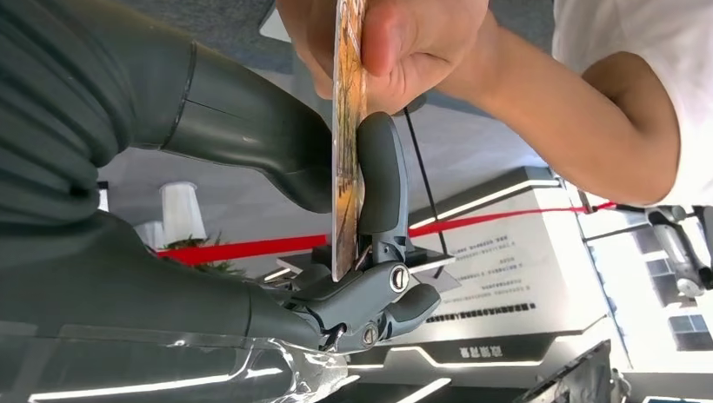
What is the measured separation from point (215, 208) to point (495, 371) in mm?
5020

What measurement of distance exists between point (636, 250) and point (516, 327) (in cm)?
202.3

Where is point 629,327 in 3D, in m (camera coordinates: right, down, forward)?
(3.902, 1.812, 5.251)

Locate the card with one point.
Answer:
[349, 143]

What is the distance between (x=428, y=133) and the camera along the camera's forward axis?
3132 millimetres

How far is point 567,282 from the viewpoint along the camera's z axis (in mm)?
5247

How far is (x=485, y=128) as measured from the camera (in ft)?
11.286

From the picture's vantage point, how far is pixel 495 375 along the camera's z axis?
585.7cm

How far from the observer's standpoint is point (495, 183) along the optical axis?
227.21 inches

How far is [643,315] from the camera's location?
16.925ft

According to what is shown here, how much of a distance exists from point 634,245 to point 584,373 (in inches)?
131.59

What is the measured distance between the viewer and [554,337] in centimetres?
533.7

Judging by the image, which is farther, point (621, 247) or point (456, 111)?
point (621, 247)

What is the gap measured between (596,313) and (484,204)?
7.403ft

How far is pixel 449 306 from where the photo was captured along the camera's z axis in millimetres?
6377

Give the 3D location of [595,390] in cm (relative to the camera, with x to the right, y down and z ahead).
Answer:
(201.2, 159.5, 308.3)

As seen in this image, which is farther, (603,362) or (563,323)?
(563,323)

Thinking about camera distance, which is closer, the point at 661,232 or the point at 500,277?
the point at 661,232
